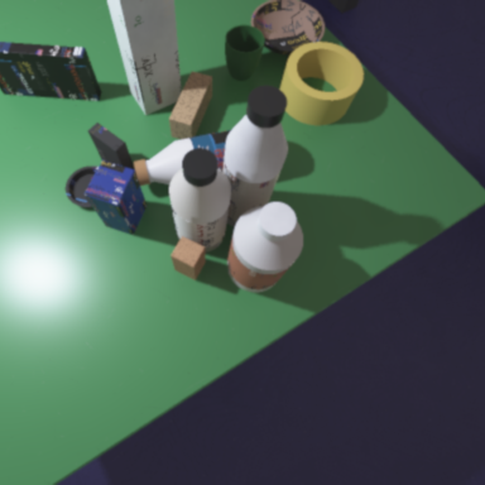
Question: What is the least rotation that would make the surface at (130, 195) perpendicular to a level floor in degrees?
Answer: Approx. 1 degree

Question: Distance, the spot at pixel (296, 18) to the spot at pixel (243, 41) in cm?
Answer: Approx. 11.6 cm

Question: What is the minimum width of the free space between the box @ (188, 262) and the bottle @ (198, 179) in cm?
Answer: Approx. 0.5 cm

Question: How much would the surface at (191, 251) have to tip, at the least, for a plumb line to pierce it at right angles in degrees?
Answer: Approx. 1 degree

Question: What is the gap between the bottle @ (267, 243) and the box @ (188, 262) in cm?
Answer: Approx. 2.6 cm

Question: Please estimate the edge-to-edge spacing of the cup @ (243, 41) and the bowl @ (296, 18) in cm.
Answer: Approx. 1.3 cm

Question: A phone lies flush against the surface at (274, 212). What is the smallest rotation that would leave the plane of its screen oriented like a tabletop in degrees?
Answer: Approx. 0 degrees

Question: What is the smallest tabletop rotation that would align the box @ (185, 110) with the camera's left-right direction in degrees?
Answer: Approx. 73 degrees

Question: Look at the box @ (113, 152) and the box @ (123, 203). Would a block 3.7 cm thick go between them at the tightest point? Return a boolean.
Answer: False

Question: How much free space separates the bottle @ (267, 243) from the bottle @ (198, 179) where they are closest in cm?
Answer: Approx. 1.6 cm

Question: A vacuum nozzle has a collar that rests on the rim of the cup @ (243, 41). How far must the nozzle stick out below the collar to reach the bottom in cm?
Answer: Approx. 4.8 cm

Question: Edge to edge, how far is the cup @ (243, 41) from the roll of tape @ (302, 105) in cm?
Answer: Approx. 3.8 cm

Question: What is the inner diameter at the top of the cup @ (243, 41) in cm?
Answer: Approx. 4.9 cm

